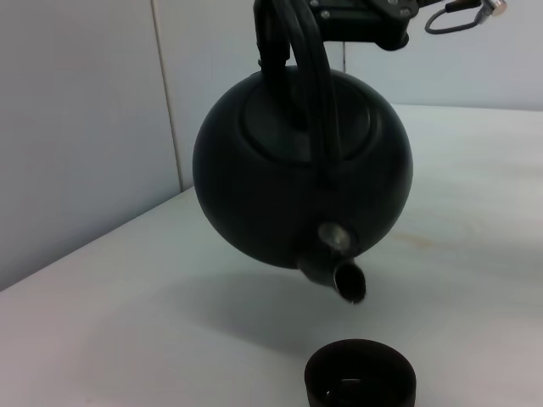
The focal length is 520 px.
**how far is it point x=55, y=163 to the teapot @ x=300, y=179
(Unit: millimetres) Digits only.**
265

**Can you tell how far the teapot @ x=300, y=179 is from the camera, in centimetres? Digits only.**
24.3

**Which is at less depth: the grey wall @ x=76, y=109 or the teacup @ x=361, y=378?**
teacup

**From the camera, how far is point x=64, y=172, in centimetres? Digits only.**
43.7

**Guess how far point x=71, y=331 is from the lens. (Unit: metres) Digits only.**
0.343

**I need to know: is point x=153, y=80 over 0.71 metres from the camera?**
no

